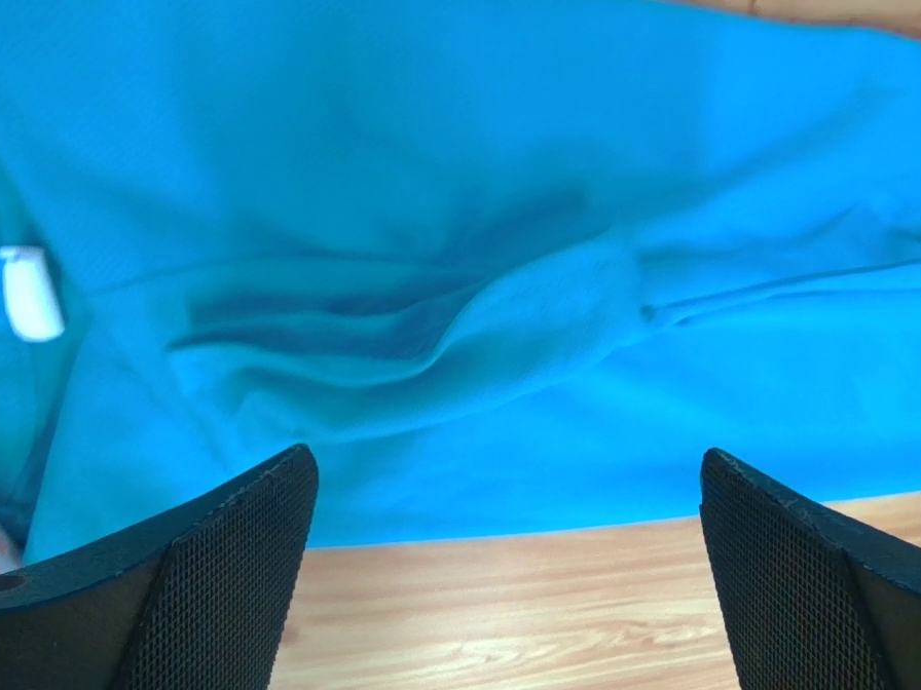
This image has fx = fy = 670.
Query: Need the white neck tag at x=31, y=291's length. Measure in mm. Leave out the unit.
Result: 29
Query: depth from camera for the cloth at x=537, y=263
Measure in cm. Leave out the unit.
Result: 22.4
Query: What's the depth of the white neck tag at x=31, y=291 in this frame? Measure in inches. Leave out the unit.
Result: 7.6
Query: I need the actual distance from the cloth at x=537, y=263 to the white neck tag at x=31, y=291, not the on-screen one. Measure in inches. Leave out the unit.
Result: 6.0
